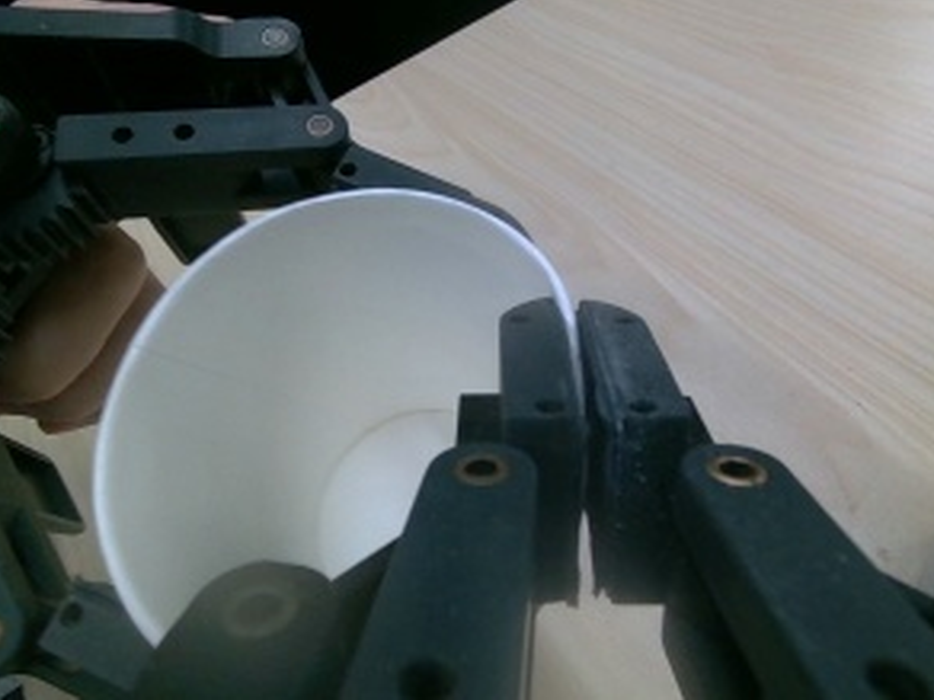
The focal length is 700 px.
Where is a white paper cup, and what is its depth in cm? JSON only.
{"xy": [308, 397], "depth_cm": 13.2}
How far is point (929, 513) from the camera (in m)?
0.20
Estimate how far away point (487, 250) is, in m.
0.11
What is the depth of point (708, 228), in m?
0.29
